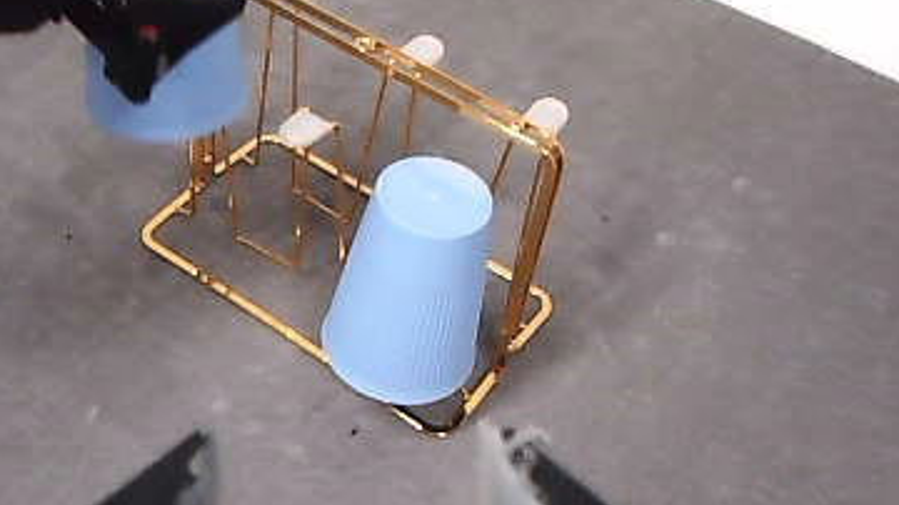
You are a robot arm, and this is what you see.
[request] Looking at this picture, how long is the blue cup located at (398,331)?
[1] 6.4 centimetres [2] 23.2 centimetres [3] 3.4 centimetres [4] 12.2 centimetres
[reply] 4
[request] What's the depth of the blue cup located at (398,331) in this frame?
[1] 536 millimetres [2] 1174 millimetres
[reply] 1
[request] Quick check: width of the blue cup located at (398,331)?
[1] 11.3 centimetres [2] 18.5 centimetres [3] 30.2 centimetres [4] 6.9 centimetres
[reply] 4
